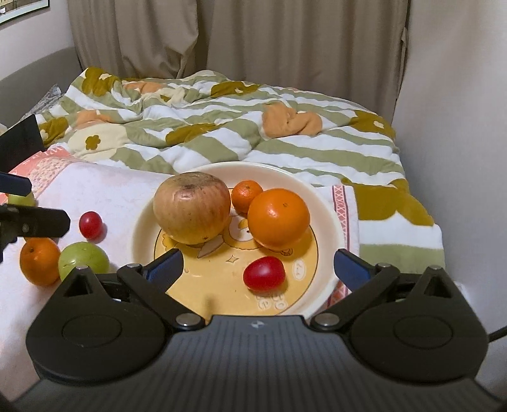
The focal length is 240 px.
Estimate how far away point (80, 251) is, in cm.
16.2
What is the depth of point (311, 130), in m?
0.77
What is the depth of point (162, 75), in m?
1.22
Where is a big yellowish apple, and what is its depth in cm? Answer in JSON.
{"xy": [192, 206], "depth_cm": 18.7}
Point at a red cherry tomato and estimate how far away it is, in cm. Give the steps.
Location: (264, 273)
Endpoints: (243, 281), (284, 267)
Apparent size = sqrt((284 - 243)^2 + (281 - 267)^2) = 43 px
Physical size ≈ 3.5 cm
Depth = focal length * physical size / apparent size = 240 * 3.5 / 43 = 19.5 cm
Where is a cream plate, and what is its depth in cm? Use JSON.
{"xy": [324, 206], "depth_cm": 23.3}
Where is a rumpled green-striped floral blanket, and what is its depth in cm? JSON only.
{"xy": [241, 120], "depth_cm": 72.2}
